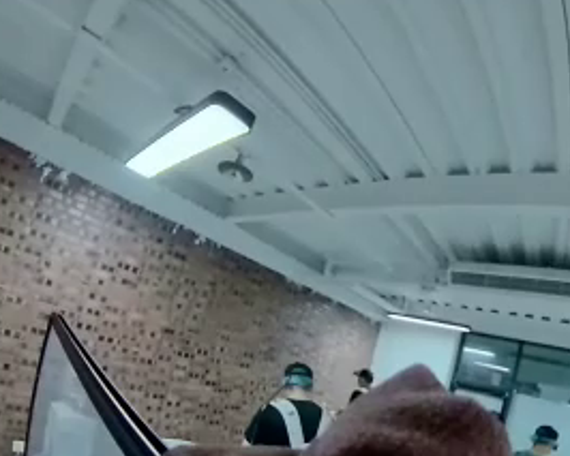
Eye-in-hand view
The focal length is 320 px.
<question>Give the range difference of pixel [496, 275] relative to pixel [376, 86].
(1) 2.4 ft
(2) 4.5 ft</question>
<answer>(1)</answer>
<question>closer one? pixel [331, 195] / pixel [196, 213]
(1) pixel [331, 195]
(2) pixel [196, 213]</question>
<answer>(1)</answer>
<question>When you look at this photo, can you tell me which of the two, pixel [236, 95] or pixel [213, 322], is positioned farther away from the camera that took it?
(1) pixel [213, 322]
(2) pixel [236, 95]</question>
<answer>(1)</answer>
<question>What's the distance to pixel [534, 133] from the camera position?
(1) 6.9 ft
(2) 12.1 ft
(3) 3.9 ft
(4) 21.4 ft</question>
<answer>(3)</answer>
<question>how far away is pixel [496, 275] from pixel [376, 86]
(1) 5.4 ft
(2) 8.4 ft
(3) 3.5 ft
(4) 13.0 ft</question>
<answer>(1)</answer>
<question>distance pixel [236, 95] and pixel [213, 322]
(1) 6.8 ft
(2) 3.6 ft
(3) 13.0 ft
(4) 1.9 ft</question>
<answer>(1)</answer>
